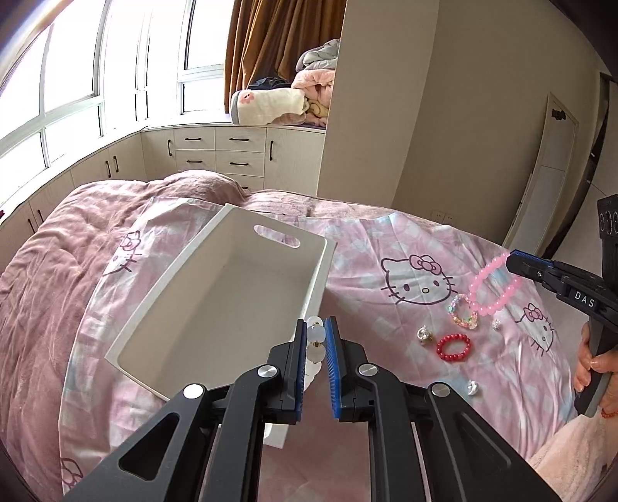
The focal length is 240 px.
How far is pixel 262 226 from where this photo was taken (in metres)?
0.380

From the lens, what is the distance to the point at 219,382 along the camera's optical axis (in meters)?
0.264

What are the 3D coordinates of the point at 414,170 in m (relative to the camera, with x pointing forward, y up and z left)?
(1.048, 0.481, -0.516)

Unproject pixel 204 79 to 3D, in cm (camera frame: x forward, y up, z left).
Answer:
(145.9, 166.6, 95.1)

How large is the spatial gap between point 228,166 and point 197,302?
4.522ft

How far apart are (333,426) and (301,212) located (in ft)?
1.525

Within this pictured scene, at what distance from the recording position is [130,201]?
503 millimetres

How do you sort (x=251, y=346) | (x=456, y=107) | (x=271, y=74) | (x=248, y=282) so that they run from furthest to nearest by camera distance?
(x=271, y=74) → (x=456, y=107) → (x=248, y=282) → (x=251, y=346)

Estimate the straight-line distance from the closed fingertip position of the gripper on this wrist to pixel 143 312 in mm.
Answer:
186

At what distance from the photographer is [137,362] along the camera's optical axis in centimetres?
18.9

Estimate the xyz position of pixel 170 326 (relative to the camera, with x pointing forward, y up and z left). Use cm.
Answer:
(25.6, -7.6, 17.9)

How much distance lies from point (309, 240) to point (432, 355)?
277 mm

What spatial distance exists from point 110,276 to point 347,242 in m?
0.470

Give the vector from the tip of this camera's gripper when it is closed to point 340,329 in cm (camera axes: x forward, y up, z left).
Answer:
(22.8, -6.3, -4.5)

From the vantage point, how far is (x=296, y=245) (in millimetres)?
391

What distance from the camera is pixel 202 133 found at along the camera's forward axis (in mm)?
1277

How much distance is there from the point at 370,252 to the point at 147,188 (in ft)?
2.118

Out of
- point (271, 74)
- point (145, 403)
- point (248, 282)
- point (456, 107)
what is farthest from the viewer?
point (271, 74)

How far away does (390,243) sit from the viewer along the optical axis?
1.692 ft

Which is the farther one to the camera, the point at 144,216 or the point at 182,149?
the point at 182,149

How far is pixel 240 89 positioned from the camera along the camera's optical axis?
1396mm

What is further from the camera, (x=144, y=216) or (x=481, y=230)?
(x=481, y=230)

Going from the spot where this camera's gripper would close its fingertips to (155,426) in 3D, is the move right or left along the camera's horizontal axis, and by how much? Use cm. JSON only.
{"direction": "left", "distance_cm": 4.6}

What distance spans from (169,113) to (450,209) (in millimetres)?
2594

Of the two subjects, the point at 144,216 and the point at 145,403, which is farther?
the point at 144,216

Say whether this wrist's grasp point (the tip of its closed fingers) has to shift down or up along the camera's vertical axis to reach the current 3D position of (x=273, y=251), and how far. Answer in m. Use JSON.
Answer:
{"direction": "up", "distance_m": 0.059}

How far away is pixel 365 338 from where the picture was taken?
0.351 metres
